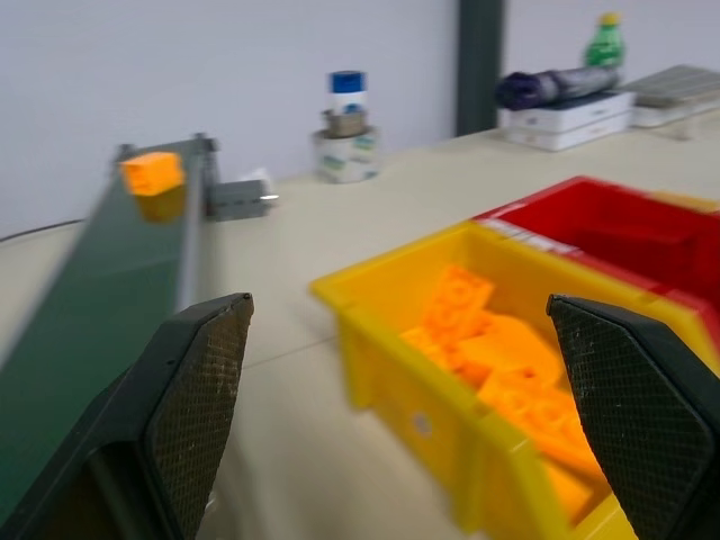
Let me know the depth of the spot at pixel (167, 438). about 6.1 cm
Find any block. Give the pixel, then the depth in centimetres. (153, 181), 42.6 cm
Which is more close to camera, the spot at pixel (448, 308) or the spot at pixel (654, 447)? the spot at pixel (654, 447)
